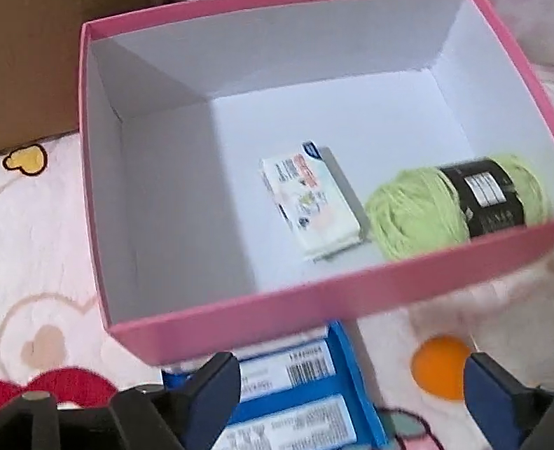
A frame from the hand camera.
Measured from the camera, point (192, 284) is 0.36 m away.
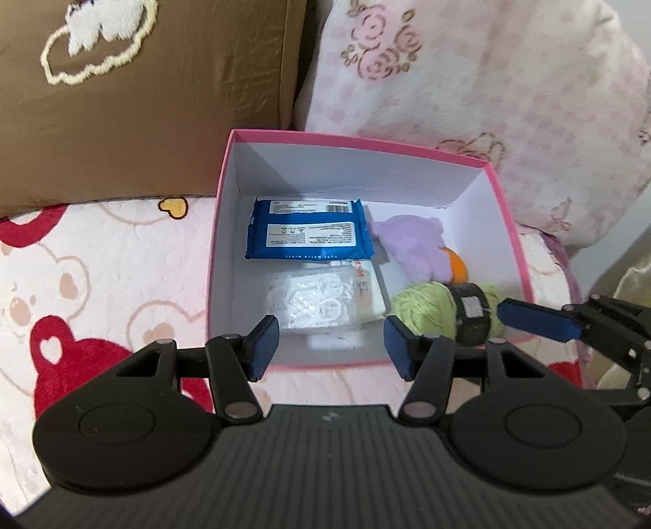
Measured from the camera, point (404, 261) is 0.31 m away.
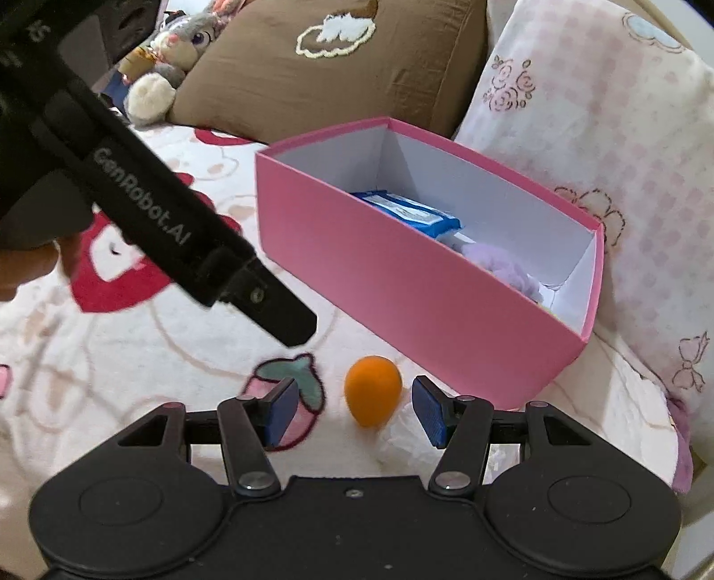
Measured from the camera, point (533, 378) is 0.18 m away.
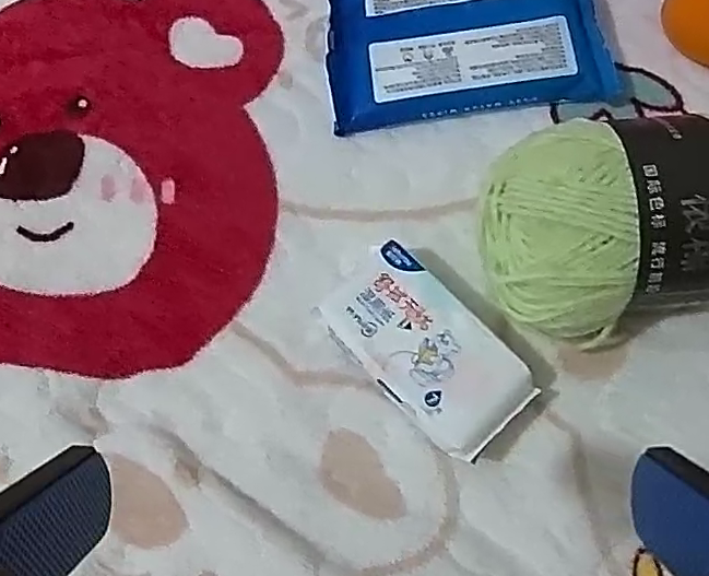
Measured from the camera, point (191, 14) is 0.39 m away.
